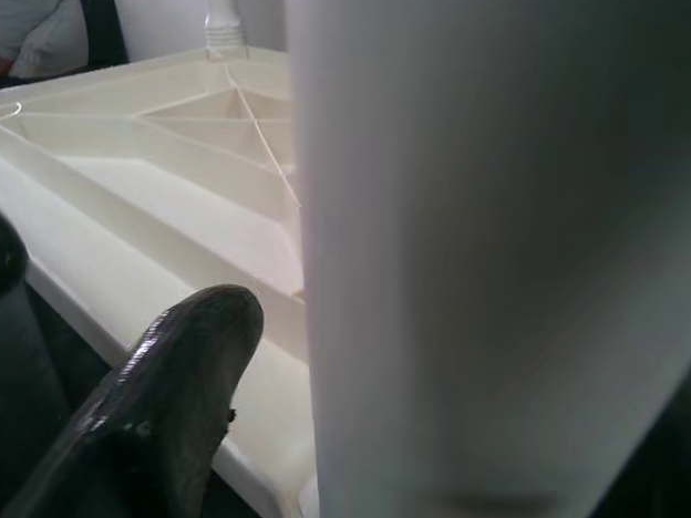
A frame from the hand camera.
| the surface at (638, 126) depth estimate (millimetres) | 67 |
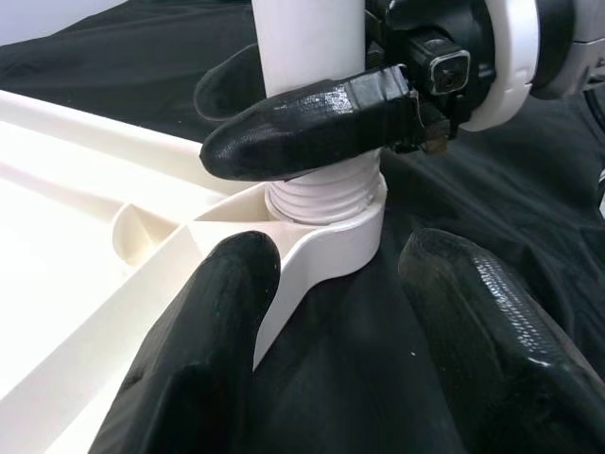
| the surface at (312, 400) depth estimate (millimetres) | 145 |
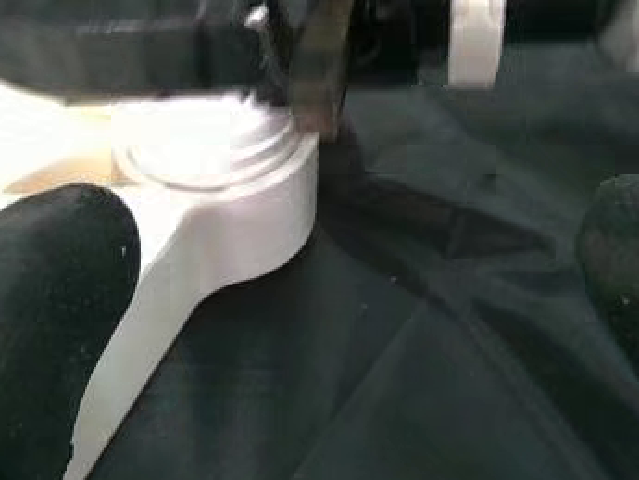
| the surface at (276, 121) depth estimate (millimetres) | 165 |
